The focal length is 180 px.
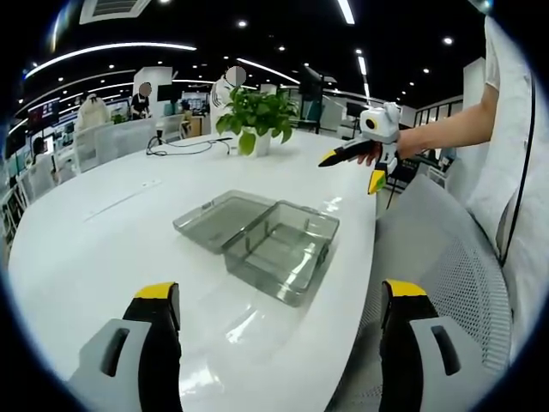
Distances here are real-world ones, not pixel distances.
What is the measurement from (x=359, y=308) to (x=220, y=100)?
1.51 meters

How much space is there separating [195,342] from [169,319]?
0.404 feet

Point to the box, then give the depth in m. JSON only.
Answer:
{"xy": [279, 249], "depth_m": 0.283}

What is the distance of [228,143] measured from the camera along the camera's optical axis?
936 mm

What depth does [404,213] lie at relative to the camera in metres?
0.30

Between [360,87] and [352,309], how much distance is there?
20.206 ft

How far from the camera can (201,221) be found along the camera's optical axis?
28.6 centimetres

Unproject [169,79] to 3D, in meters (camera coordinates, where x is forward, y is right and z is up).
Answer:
(3.517, -3.120, 3.579)

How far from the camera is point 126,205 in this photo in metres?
0.33

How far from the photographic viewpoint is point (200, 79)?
161.22 inches

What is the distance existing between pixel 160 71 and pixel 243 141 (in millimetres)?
5321

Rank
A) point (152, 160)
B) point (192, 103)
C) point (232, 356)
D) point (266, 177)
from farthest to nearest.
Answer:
point (192, 103) > point (152, 160) > point (266, 177) > point (232, 356)

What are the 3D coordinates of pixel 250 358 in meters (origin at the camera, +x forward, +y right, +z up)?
(0.133, -0.028, -0.156)

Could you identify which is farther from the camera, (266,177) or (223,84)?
(223,84)

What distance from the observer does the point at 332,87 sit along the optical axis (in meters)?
4.65

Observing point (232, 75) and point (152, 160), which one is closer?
point (152, 160)

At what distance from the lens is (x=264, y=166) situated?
633 mm

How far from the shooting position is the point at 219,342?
14.4cm
